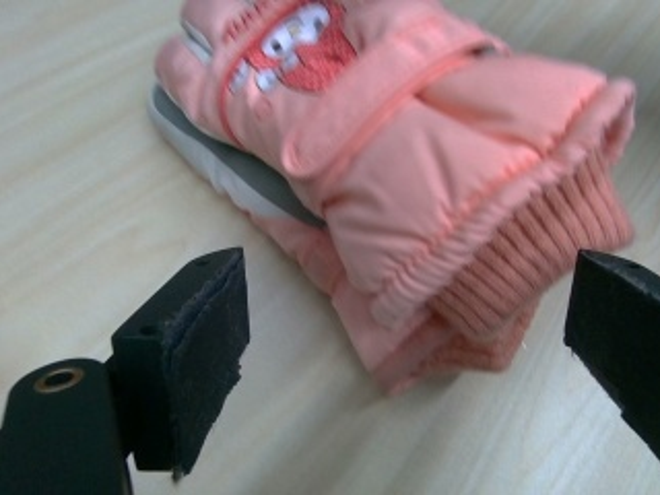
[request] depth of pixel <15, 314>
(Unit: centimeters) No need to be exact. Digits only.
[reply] 19
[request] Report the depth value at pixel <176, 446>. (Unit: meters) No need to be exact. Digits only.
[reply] 0.07
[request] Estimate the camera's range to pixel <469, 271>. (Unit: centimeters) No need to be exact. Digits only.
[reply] 12
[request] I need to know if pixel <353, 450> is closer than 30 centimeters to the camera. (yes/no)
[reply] Yes
